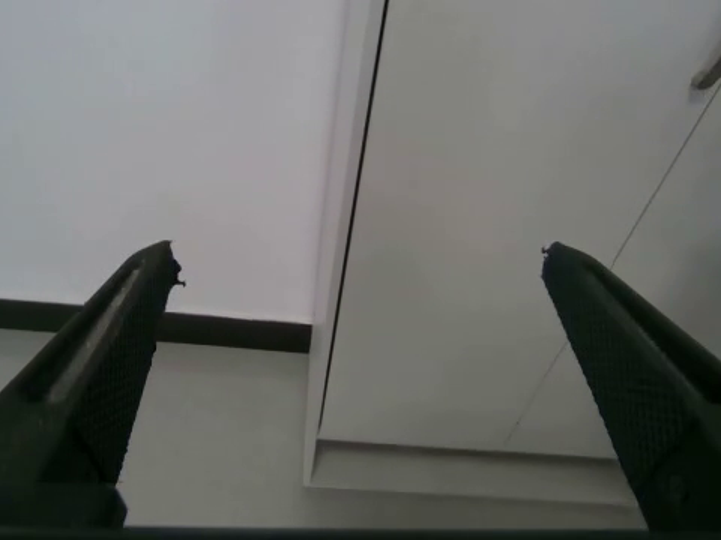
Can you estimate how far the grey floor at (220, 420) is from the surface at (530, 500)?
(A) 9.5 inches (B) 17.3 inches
B
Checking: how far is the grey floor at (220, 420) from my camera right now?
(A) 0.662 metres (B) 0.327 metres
A
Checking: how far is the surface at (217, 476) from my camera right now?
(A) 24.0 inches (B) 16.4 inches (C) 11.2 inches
A
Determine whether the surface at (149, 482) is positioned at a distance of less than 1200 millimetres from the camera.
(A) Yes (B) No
A
